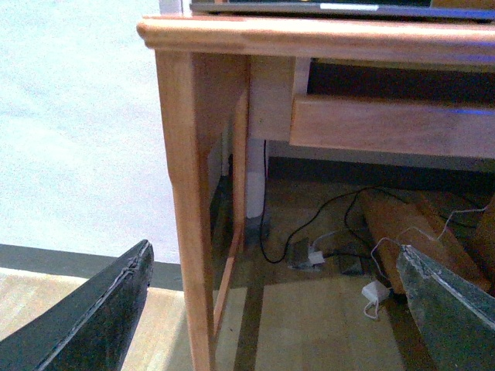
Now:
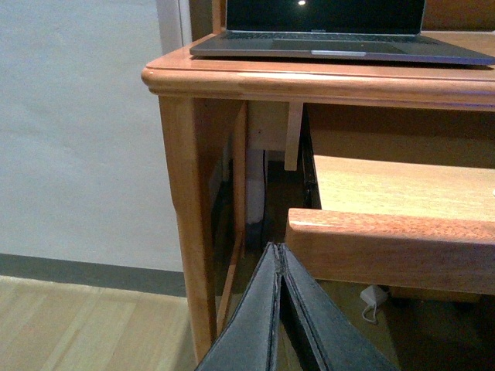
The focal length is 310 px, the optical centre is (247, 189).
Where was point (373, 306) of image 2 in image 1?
[375, 302]
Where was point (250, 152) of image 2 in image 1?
[250, 142]
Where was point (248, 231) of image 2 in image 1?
[247, 225]
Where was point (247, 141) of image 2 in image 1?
[248, 131]
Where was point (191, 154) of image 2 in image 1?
[189, 119]
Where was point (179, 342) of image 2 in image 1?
[175, 336]
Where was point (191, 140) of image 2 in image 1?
[190, 103]
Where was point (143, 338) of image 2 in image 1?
[137, 331]
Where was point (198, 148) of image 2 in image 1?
[197, 112]
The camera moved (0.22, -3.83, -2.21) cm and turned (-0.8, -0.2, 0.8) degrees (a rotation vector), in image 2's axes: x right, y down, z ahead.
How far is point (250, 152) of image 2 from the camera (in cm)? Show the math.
Same point in image 1: (250, 142)
Lens distortion: small
Without the rotation = (250, 142) rotated by (0.8, 0.2, -0.8) degrees = (250, 138)
Shift in y = 138 − 152 = -14 px
Pixels from centre = 138 − 189 = -51 px
Depth = (focal length × move down − pixels from centre × move ahead) / shift = (310 × (-3.83) − (-51) × (-2.21)) / (-14) = (-1187.3 − 112.71) / (-14) = -1300.01 / (-14) = 92.9 cm
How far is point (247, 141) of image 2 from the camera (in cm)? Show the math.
Same point in image 1: (248, 131)
Lens distortion: small
Without the rotation = (248, 131) rotated by (0.8, 0.2, -0.8) degrees = (248, 126)
Shift in y = 126 − 141 = -15 px
Pixels from centre = 126 − 189 = -63 px
Depth = (focal length × move down − pixels from centre × move ahead) / shift = (310 × (-3.83) − (-63) × (-2.21)) / (-15) = (-1187.3 − 139.23) / (-15) = -1326.53 / (-15) = 88.4 cm
